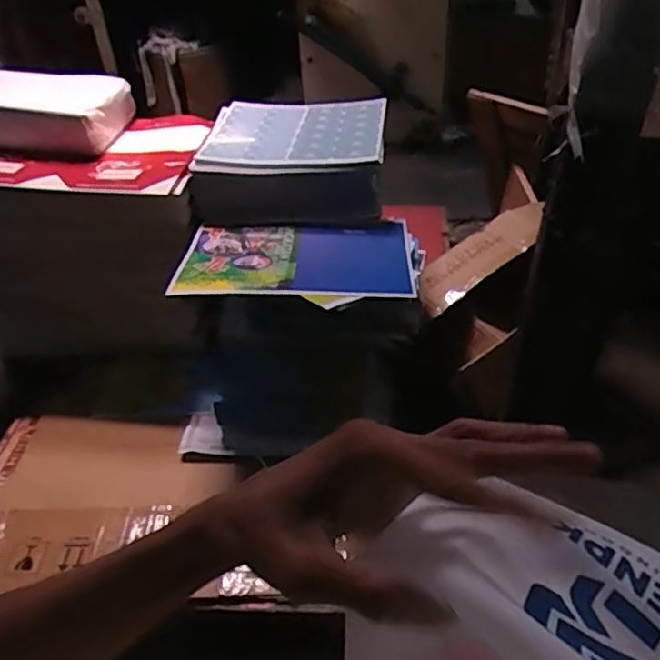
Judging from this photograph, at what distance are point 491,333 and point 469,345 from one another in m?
0.058

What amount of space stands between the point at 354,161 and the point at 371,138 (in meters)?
0.138

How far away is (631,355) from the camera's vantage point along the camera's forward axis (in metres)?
1.623

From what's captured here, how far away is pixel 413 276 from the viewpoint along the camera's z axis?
1205mm

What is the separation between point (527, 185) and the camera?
5.744ft

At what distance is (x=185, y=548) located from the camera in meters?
0.298

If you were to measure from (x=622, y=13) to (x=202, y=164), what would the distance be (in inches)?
34.62

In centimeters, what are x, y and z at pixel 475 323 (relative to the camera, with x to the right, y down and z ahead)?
(33.9, -1.6, 143.2)

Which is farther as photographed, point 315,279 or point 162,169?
point 162,169

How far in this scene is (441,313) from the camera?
4.804ft

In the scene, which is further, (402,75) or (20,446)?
(402,75)

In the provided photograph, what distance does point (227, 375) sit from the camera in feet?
4.486

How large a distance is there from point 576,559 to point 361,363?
3.106ft

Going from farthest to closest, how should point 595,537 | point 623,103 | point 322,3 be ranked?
point 322,3, point 623,103, point 595,537

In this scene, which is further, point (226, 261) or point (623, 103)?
point (226, 261)

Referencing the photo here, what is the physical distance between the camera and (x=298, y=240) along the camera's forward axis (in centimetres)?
131.9

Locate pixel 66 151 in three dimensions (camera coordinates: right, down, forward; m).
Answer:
(-0.623, -0.423, 1.448)

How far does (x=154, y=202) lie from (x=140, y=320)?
0.389 m

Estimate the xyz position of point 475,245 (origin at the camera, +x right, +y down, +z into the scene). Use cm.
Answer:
(36.2, -21.2, 152.5)

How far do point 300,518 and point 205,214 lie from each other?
46.30 inches

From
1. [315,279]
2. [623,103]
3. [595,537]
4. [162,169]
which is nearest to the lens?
[595,537]

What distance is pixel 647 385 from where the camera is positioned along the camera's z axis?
5.367 ft

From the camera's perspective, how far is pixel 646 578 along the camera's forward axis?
0.332 metres
